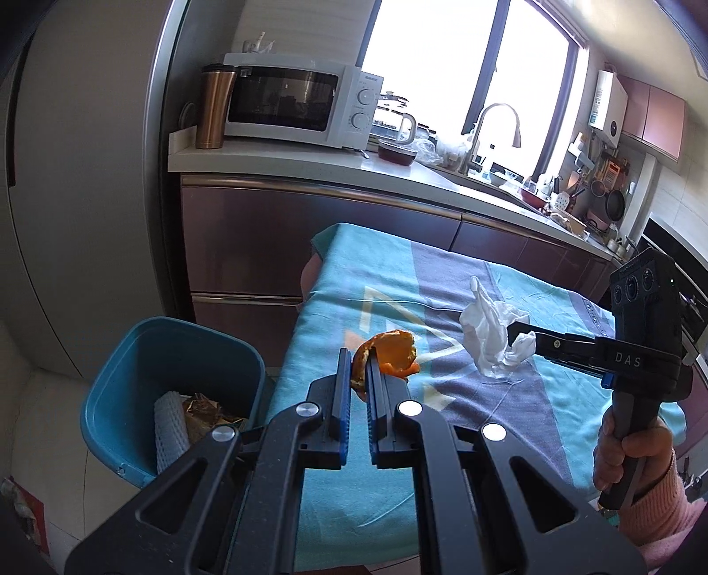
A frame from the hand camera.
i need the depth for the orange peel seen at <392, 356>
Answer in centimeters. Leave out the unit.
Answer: 13
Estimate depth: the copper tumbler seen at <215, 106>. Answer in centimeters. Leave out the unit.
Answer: 44
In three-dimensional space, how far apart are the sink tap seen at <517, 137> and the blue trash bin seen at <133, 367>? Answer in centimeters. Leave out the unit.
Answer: 136
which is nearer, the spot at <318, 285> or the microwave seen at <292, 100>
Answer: spot at <318, 285>
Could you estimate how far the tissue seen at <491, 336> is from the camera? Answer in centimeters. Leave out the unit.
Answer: 14
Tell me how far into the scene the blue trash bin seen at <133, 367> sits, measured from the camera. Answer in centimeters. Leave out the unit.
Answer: 25
